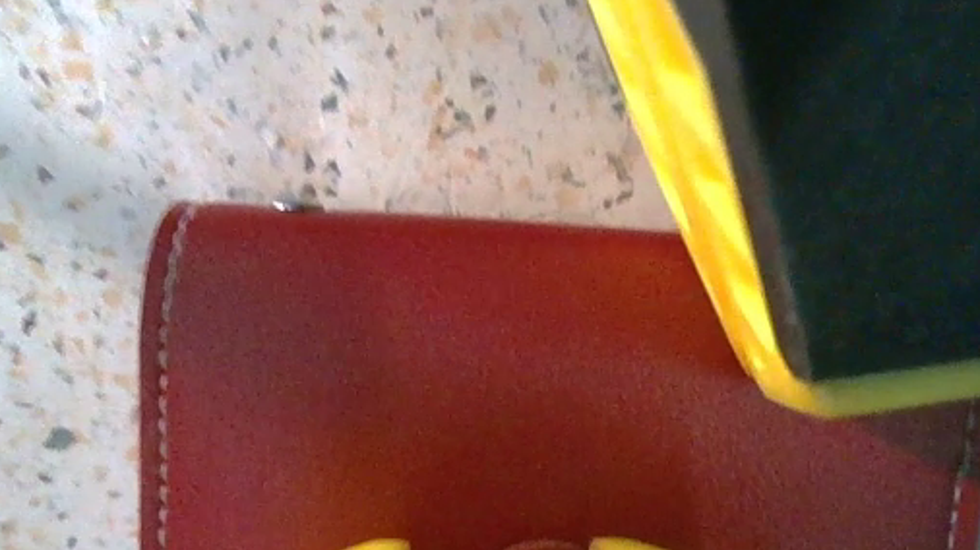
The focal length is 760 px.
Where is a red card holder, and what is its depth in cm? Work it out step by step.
Pixel: (492, 396)
Opposite edges: (140, 468), (979, 521)
Size in pixels = √((979 − 140)² + (521 − 468)²) = 841 px
True size ≈ 10.9 cm
Depth = focal length × true size ÷ size in pixels = 760 × 10.9 ÷ 841 = 9.9 cm
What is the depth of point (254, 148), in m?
0.111
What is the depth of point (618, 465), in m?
0.096
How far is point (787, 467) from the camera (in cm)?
9.5
